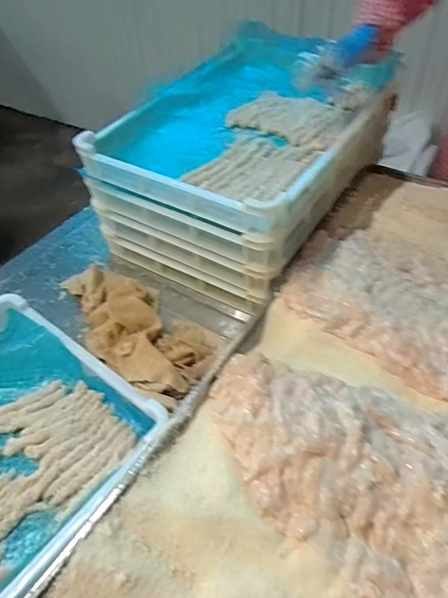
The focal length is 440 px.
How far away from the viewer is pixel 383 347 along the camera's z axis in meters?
0.61

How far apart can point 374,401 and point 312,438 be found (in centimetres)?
10.4

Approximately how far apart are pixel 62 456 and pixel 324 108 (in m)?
0.78

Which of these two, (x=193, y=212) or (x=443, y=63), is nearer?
(x=193, y=212)

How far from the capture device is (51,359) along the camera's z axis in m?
0.70

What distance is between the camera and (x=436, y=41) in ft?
5.49

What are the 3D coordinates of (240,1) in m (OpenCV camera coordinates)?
(0.074, -1.371, 2.024)

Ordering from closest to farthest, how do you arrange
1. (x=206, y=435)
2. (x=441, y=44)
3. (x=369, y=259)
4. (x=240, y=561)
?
(x=240, y=561) → (x=206, y=435) → (x=369, y=259) → (x=441, y=44)

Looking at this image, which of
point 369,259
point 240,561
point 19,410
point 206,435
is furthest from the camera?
point 369,259

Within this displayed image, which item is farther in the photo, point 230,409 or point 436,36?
point 436,36

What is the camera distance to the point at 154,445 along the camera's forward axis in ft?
1.74

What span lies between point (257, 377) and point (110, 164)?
43.8 cm

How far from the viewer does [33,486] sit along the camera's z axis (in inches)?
22.20

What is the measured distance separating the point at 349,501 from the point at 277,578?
4.27 inches

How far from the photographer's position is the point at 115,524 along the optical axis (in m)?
0.48

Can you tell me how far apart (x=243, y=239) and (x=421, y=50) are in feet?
5.25

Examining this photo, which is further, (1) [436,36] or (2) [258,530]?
(1) [436,36]

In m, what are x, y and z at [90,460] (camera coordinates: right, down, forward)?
(-0.178, 0.215, 0.584)

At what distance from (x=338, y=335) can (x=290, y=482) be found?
0.756 feet

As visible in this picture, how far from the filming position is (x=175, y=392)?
62.6 cm

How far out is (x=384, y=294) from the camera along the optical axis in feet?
2.18

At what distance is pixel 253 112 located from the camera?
86.4 cm

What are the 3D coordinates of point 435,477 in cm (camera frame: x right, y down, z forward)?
(23.2, 19.5, 48.1)
